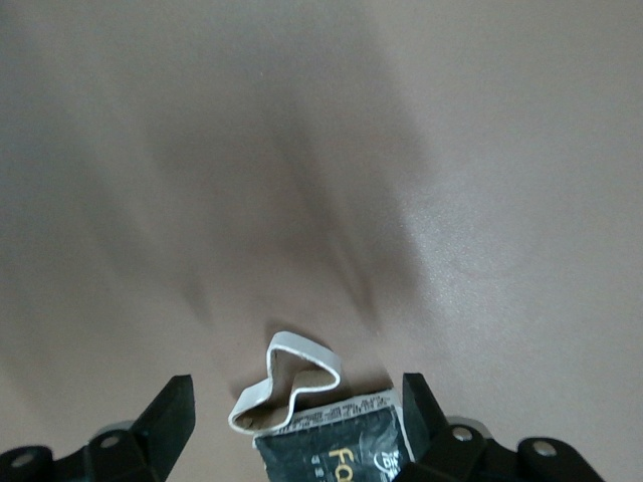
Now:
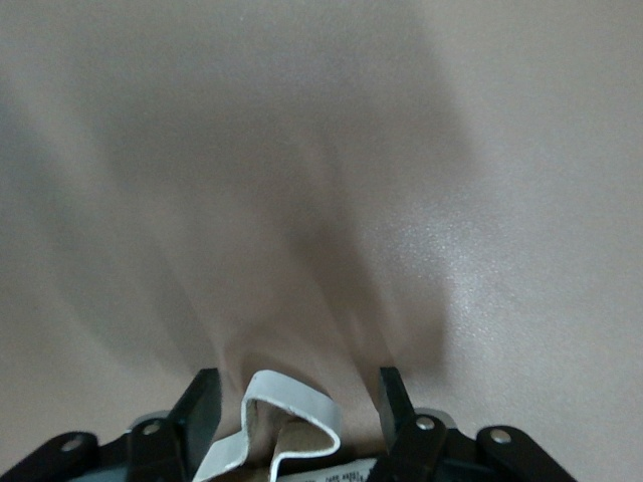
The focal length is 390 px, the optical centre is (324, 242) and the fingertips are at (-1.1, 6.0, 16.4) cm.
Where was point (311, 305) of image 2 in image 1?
[316, 281]
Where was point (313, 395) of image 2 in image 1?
[319, 348]
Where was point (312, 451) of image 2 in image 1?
[320, 387]
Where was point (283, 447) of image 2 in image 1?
[298, 386]
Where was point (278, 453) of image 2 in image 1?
[295, 389]
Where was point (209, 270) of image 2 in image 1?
[237, 254]
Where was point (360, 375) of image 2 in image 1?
[355, 333]
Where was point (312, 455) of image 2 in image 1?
[320, 389]
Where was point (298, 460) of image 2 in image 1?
[310, 394]
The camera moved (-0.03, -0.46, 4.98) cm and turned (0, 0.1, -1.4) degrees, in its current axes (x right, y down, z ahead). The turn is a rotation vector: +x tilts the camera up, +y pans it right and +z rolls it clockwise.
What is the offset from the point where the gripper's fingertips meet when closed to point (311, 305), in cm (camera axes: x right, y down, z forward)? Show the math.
Same point in image 1: (316, 281)
Lens distortion: small
Corrected for the turn = (316, 281) rotated by (0, -0.1, 1.4) degrees = (314, 281)
Shift in y = 281 − 305 = -24 px
Pixels from centre = 281 − 242 = 39 px
Depth = (focal length × move down − pixels from centre × move ahead) ÷ shift = (390 × (-0.46) − 39 × 4.98) ÷ (-24) = (-179.4 − 194.22) ÷ (-24) = -373.62 ÷ (-24) = 15.6 cm
Right of the camera = (x − centre x) × depth ÷ focal length = (311 − 324) × 15.6 ÷ 390 = -0.5 cm
Down from the camera = (y − centre y) × depth ÷ focal length = (305 − 242) × 15.6 ÷ 390 = 2.5 cm
From the fingertips = (right, down, depth) − fingertips = (-0.5, 2.5, 15.6) − (-1.1, 6.0, 16.4) = (0.6, -3.5, -0.8) cm
Would the fingertips close on that exact spot? no
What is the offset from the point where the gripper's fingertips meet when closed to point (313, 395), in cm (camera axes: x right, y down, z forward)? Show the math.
Same point in image 1: (319, 348)
Lens distortion: small
Corrected for the turn = (319, 348) rotated by (0, -0.1, 1.4) degrees = (316, 348)
Shift in y = 348 − 395 = -47 px
Pixels from centre = 348 − 242 = 106 px
Depth = (focal length × move down − pixels from centre × move ahead) ÷ shift = (390 × (-0.46) − 106 × 4.98) ÷ (-47) = (-179.4 − 527.88) ÷ (-47) = -707.28 ÷ (-47) = 15.0 cm
Right of the camera = (x − centre x) × depth ÷ focal length = (313 − 324) × 15.0 ÷ 390 = -0.4 cm
Down from the camera = (y − centre y) × depth ÷ focal length = (395 − 242) × 15.0 ÷ 390 = 5.9 cm
From the fingertips = (right, down, depth) − fingertips = (-0.4, 5.9, 15.0) − (-1.1, 6.0, 16.4) = (0.7, -0.1, -1.4) cm
Would the fingertips close on that exact spot? yes
